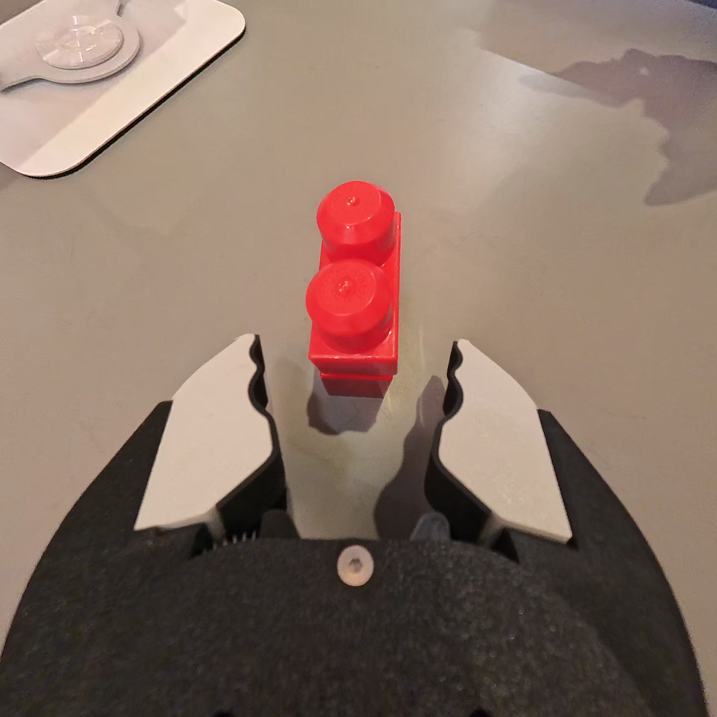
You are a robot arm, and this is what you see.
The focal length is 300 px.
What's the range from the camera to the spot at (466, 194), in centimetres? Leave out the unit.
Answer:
20.9
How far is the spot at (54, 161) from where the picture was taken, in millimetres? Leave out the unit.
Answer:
204
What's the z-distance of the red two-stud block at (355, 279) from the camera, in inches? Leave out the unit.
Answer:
3.5
